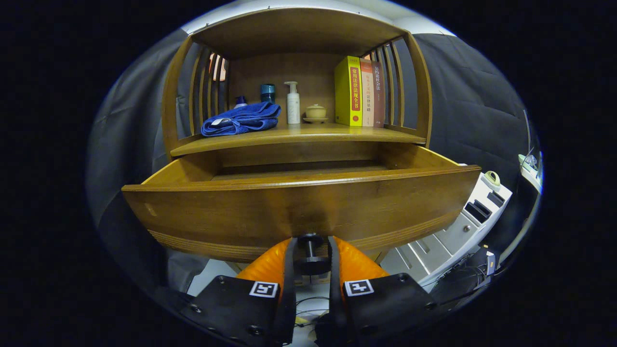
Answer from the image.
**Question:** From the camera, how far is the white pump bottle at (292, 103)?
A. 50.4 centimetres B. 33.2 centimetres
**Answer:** A.

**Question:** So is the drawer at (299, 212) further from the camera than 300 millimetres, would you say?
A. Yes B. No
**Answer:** B.

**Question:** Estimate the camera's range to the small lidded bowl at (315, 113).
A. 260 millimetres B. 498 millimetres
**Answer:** B.

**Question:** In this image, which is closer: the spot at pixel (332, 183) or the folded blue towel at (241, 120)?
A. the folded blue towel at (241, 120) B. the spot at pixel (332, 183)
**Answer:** B.

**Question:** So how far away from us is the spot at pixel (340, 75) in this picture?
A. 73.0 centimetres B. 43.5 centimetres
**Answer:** B.

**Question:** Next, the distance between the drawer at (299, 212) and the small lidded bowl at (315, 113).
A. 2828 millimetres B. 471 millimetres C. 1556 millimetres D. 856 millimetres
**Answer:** B.

